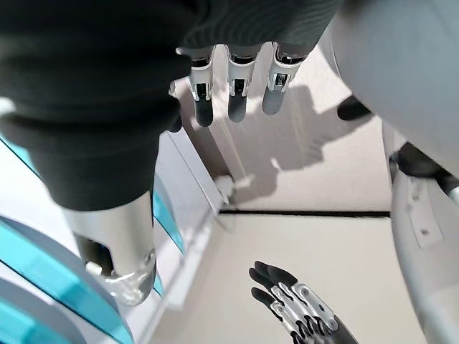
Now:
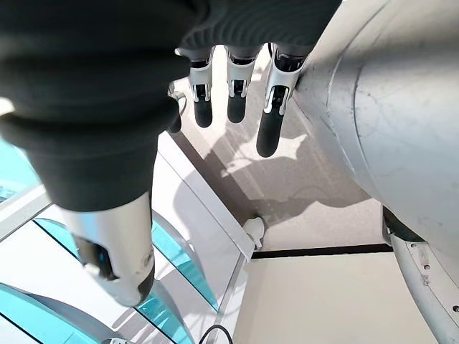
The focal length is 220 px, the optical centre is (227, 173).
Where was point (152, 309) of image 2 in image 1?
hidden
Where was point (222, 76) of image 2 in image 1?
hidden
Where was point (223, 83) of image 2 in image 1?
hidden
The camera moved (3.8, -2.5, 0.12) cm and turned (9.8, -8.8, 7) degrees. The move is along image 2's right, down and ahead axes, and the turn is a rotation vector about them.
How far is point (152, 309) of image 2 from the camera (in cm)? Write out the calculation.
Match in image 1: hidden, so can't triangulate
Depth ~ 47.9 cm
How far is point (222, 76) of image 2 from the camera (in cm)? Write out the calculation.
Match in image 1: hidden, so can't triangulate
Depth ~ 71.5 cm
